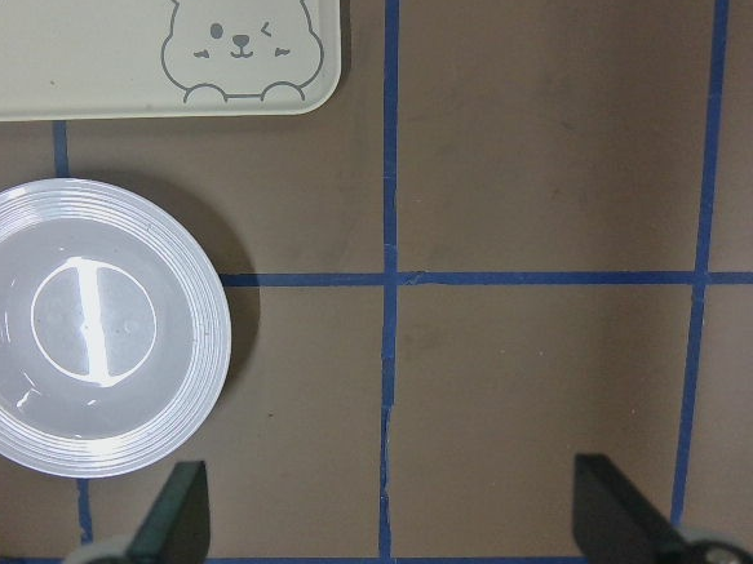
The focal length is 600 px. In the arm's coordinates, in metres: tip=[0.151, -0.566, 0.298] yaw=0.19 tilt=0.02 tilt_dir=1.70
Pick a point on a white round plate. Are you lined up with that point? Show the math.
White round plate: at (76, 327)
Going straight down, the gripper lands at: (358, 295)
Error right in the picture ≈ -0.216 m
Error up in the picture ≈ -0.020 m
Picture right, in the arm's axes = (cos(yaw), sin(yaw)) = (cos(0.19), sin(0.19)) = (0.982, 0.189)
Picture up, in the arm's axes = (-sin(yaw), cos(yaw)) = (-0.189, 0.982)
Move = error right · picture right + error up · picture up = -0.216 · (0.982, 0.189) + (-0.020) · (-0.189, 0.982) = (-0.208, -0.060) m
Target = tip + move = (0.151, -0.566) + (-0.208, -0.060) = (-0.057, -0.626) m
Length of the move = √((-0.208)² + (-0.060)²) = 0.216 m
Lined up (within 0.02 m)? 0.216 ≥ 0.02, so no
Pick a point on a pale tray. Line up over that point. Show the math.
Pale tray: at (54, 34)
Going straight down, the gripper lands at: (358, 295)
Error right in the picture ≈ -0.214 m
Error up in the picture ≈ 0.195 m
Picture right, in the arm's axes = (cos(yaw), sin(yaw)) = (cos(0.19), sin(0.19)) = (0.982, 0.189)
Picture up, in the arm's axes = (-sin(yaw), cos(yaw)) = (-0.189, 0.982)
Move = error right · picture right + error up · picture up = -0.214 · (0.982, 0.189) + 0.195 · (-0.189, 0.982) = (-0.247, 0.151) m
Target = tip + move = (0.151, -0.566) + (-0.247, 0.151) = (-0.096, -0.415) m
Length of the move = √((-0.247)² + 0.151²) = 0.289 m
Lined up before the move (within 0.02 m)? 0.289 ≥ 0.02, so no
